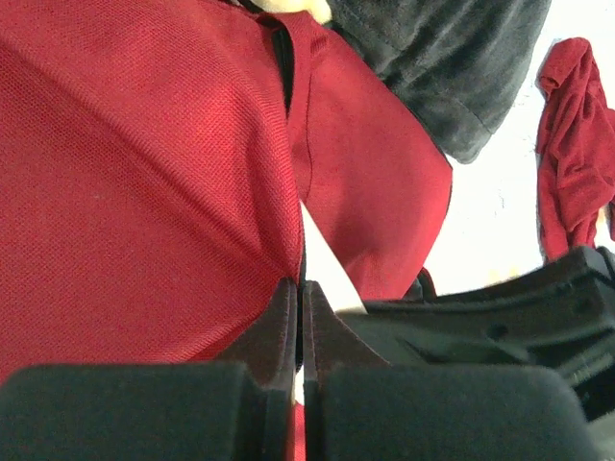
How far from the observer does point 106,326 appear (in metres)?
0.158

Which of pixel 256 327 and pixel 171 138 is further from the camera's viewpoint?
pixel 171 138

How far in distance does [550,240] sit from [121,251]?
57.3cm

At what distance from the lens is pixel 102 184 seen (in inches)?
6.18

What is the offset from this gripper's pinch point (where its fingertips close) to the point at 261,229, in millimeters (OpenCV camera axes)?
(-17, -21, 15)

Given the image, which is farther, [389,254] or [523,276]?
[389,254]

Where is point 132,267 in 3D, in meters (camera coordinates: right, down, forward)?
(-0.068, 0.014, 0.161)

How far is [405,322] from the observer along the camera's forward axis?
190 mm

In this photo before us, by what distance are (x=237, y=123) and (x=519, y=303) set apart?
13.8 cm

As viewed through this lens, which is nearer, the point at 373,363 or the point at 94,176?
the point at 373,363

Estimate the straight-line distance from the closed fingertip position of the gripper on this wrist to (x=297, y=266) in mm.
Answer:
8

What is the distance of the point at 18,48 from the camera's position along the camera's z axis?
0.144 meters

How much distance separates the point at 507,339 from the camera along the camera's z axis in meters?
0.162

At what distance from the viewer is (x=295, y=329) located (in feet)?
0.326

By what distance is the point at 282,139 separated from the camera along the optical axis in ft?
0.525

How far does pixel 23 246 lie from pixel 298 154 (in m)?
0.131

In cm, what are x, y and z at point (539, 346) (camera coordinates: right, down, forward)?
(9.0, 4.5, 15.9)

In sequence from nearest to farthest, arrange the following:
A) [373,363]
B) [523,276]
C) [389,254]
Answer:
1. [373,363]
2. [523,276]
3. [389,254]

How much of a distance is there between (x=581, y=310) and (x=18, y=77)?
0.222m

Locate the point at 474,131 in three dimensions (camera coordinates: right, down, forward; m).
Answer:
(0.140, -0.084, 0.346)

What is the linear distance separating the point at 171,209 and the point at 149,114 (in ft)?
0.119

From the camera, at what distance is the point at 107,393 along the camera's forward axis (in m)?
0.032

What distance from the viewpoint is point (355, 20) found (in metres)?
0.256

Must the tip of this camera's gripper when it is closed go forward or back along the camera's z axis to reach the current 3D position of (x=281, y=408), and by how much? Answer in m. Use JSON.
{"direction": "back", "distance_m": 0.103}

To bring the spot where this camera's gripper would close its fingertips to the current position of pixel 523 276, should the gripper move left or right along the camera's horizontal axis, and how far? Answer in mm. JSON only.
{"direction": "right", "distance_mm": 99}

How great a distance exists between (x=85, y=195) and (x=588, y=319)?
0.624ft

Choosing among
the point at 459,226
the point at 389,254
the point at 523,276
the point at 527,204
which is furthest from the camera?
the point at 527,204
